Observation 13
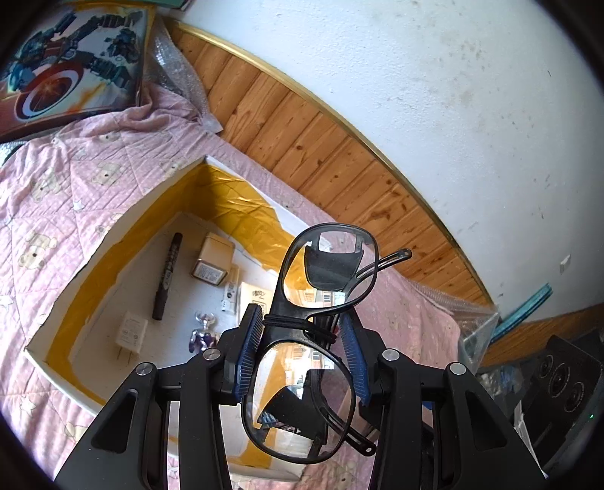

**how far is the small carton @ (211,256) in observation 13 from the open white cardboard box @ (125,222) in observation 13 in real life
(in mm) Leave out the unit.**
132

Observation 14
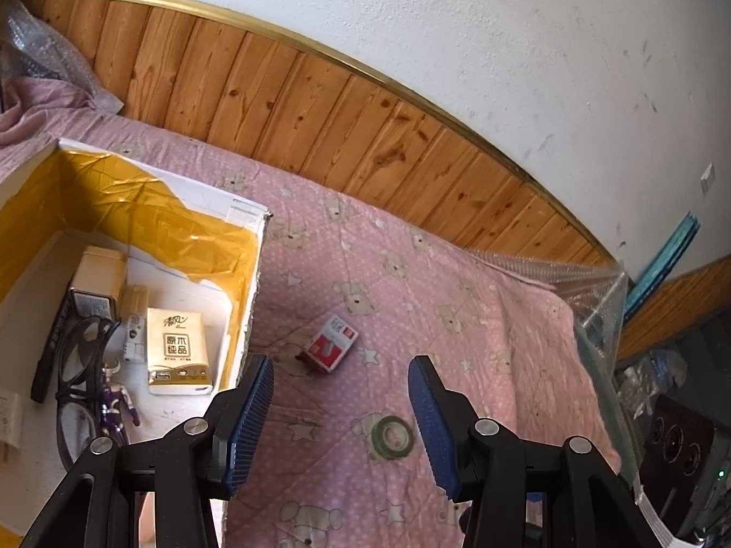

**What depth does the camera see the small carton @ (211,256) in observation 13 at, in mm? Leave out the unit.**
287

